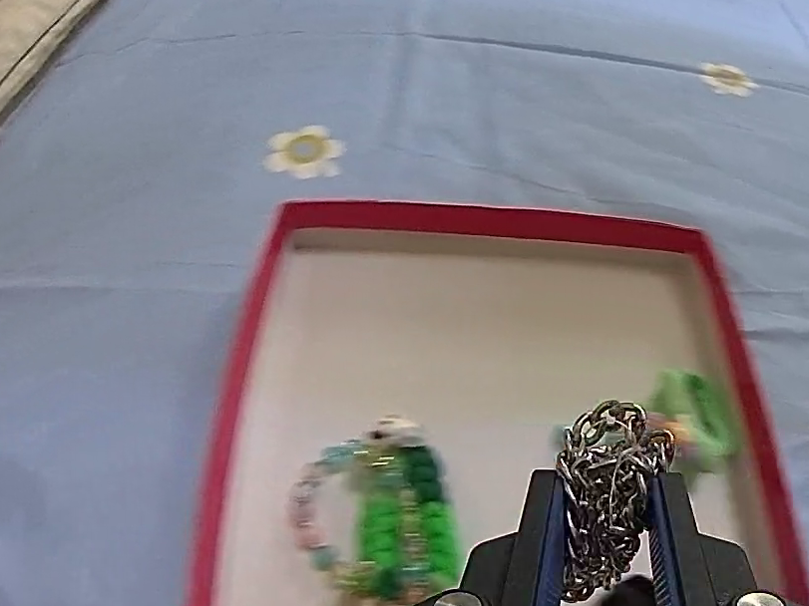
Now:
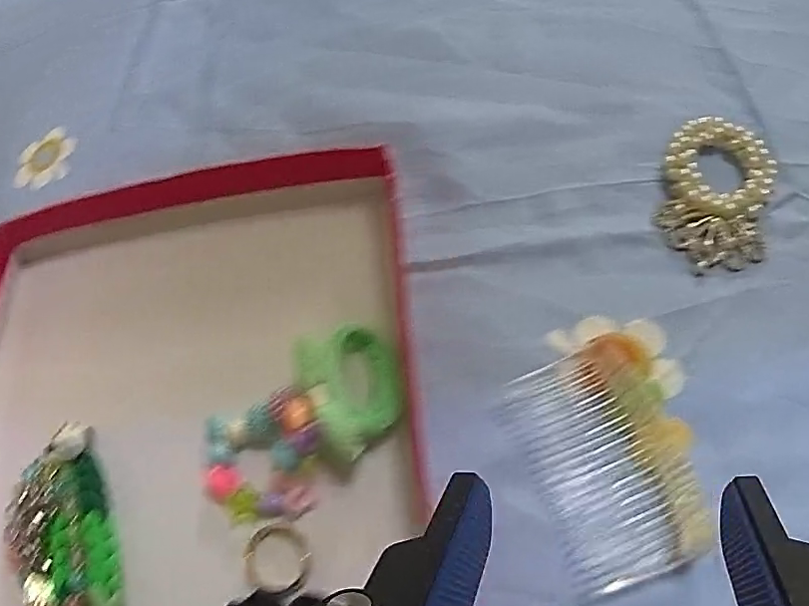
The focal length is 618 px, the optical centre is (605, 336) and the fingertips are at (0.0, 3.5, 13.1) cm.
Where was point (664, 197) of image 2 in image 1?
out of view
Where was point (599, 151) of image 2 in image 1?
out of view
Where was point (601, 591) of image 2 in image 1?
out of view
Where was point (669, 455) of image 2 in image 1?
out of view
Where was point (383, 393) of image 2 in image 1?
[721, 428]
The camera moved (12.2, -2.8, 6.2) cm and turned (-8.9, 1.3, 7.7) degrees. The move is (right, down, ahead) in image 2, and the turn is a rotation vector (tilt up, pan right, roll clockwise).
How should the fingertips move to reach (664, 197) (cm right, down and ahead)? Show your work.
Match in image 1: out of view, so can't triangulate
Depth by eye ≈ 28.0 cm
Right of the camera = (x − centre x) × depth ÷ focal length = (664 − 605) × 28.0 ÷ 618 = 2.7 cm
Down from the camera = (y − centre y) × depth ÷ focal length = (197 − 336) × 28.0 ÷ 618 = -6.3 cm
Offset = (right, down, depth) − fingertips = (2.7, -6.3, 28.0) − (0.0, 3.5, 13.1) = (2.7, -9.8, 14.9) cm
If I closed now, would that point be between the fingertips? no
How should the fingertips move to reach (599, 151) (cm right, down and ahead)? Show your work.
Match in image 1: out of view, so can't triangulate
Depth by eye ≈ 28.7 cm
Right of the camera ≈ -0.3 cm
Down from the camera ≈ -8.9 cm
Offset = (right, down, depth) − fingertips = (-0.3, -8.9, 28.7) − (0.0, 3.5, 13.1) = (-0.3, -12.4, 15.6) cm
If I closed now, would that point be between the fingertips? no
